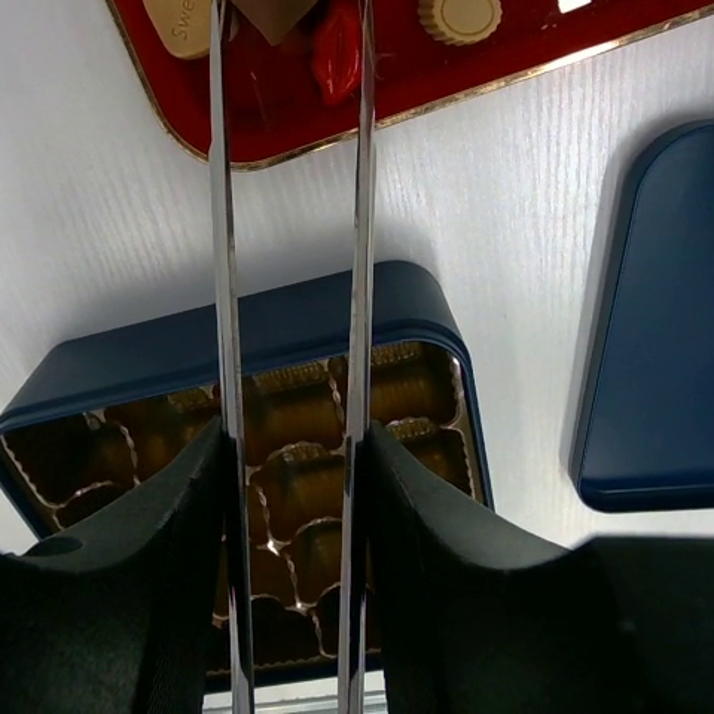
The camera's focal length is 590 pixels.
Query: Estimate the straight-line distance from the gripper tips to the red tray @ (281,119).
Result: 0.115 meters
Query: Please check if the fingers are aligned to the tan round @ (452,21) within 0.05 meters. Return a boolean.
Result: False
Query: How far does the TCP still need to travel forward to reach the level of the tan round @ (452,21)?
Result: 0.110 meters
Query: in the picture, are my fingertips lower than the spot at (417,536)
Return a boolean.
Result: False
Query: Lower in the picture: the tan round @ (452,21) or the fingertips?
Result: The fingertips
